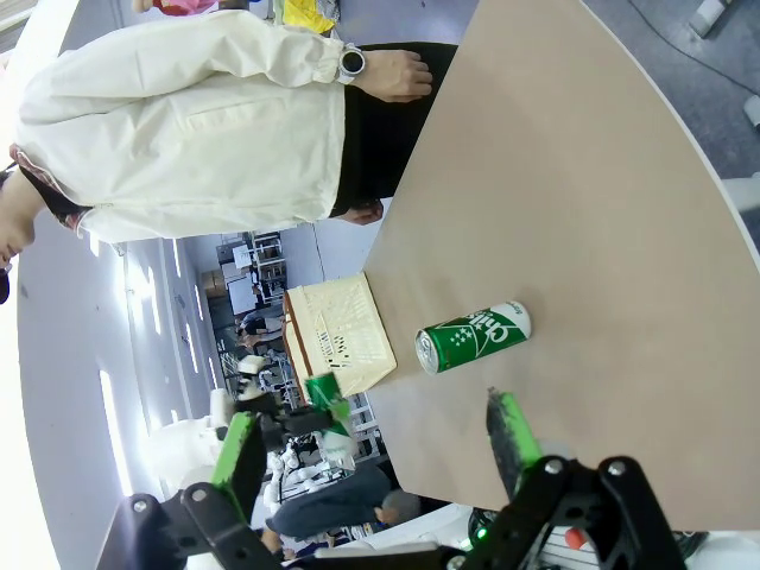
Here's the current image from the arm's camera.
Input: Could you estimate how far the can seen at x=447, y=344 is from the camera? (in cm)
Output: 45.0 cm
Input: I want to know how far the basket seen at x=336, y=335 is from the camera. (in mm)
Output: 980 mm
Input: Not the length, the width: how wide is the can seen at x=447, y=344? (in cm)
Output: 4.9 cm
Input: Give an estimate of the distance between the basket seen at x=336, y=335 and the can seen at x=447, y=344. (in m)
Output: 0.559 m
